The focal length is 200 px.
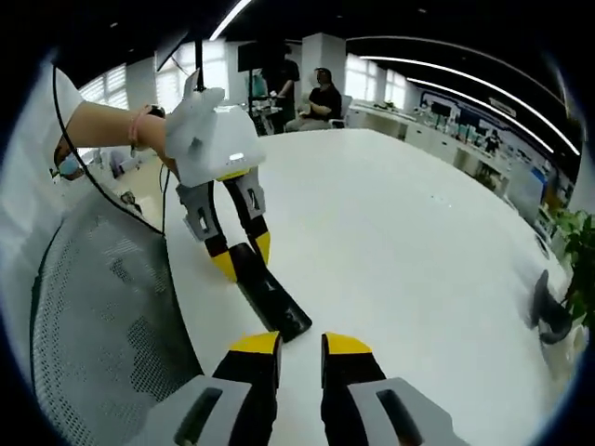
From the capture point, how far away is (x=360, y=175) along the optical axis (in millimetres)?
487

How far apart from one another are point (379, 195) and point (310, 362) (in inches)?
14.64

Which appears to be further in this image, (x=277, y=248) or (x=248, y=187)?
(x=277, y=248)

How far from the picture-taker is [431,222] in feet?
1.14

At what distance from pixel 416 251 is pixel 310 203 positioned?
0.21 m

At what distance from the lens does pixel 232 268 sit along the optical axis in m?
0.23

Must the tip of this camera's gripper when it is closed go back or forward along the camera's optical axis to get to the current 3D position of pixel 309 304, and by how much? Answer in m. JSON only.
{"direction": "forward", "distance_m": 0.094}

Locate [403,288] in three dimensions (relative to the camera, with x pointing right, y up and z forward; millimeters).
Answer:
(144, -70, 236)

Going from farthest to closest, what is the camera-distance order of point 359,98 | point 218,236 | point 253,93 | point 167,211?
1. point 359,98
2. point 253,93
3. point 167,211
4. point 218,236

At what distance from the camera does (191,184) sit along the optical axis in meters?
0.13

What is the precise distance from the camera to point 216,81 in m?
2.42

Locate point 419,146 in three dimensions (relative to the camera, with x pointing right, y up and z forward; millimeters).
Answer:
(1466, 1108, 1866)

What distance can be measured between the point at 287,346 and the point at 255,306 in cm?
5.9

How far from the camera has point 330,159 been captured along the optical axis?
559mm

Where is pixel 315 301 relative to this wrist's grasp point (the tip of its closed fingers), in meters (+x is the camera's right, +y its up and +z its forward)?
(0.009, -0.021, 0.097)

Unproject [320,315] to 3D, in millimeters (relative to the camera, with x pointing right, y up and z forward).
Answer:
(24, -89, 211)

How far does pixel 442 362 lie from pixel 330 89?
2.17m

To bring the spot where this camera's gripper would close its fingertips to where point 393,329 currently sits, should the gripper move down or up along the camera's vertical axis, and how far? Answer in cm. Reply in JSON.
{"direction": "down", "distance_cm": 5.3}

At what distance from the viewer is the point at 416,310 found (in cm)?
21.0

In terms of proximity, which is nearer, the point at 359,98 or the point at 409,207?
the point at 409,207

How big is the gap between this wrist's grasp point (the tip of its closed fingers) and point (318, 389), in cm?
9.5

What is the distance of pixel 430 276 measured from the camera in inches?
9.80

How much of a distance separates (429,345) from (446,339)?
32 mm

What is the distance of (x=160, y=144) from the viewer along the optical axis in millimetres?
139

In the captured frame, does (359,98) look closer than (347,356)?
No

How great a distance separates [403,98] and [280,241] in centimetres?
524.7

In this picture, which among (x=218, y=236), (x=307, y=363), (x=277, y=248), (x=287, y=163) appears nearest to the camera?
(x=307, y=363)
